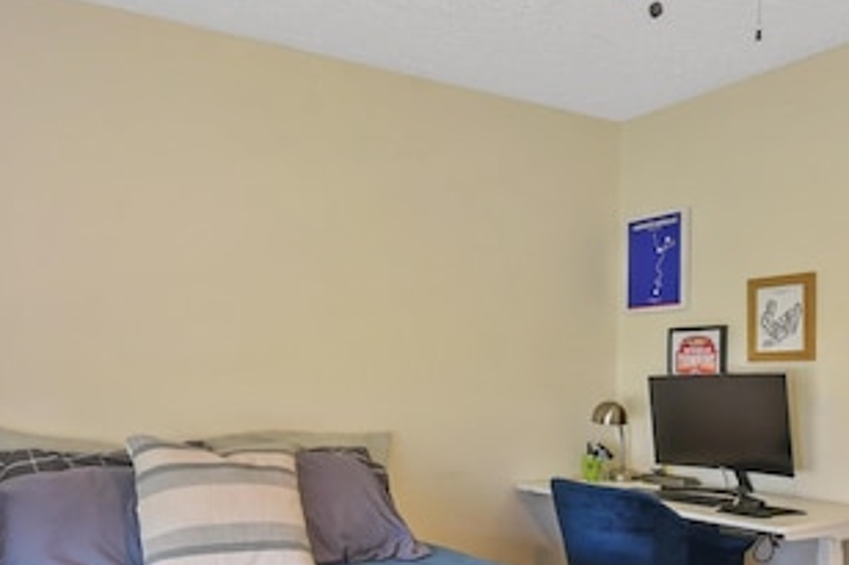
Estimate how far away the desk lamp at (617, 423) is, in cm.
363.7
